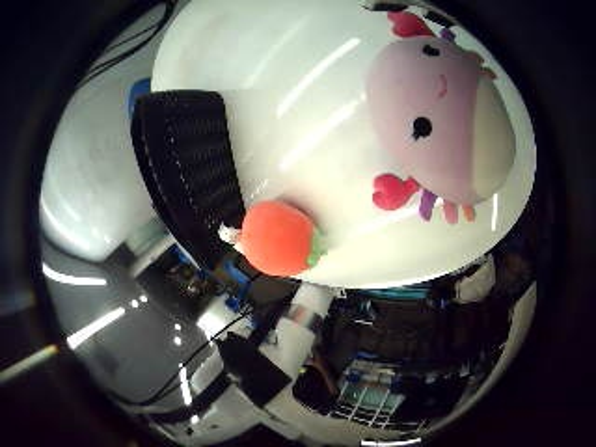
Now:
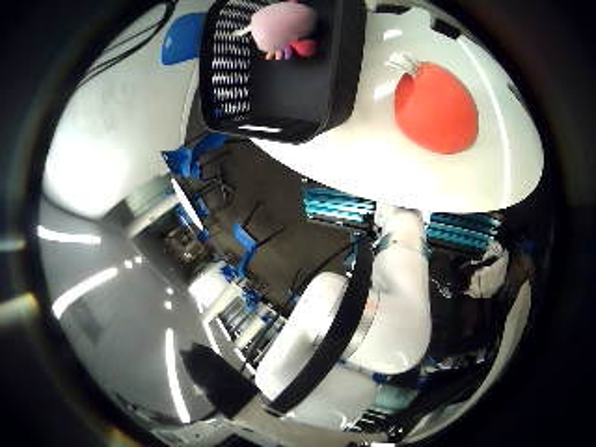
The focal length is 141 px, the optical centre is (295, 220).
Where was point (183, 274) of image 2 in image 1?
[189, 310]
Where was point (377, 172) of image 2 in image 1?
hidden
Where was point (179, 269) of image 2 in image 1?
[185, 304]
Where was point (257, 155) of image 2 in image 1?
hidden
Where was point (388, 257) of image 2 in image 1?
[280, 324]
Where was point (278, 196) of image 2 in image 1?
hidden
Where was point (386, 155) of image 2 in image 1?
hidden
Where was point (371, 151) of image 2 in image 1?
hidden
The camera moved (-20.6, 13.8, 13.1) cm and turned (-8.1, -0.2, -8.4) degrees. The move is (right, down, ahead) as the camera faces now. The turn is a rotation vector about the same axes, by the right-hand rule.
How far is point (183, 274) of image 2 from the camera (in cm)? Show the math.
In image 1: (189, 310)
Lens distortion: too large to triangulate
Depth by eye ≈ 481.9 cm
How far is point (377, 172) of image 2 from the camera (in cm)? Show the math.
In image 1: hidden, so can't triangulate
Depth by eye ≈ 23.6 cm
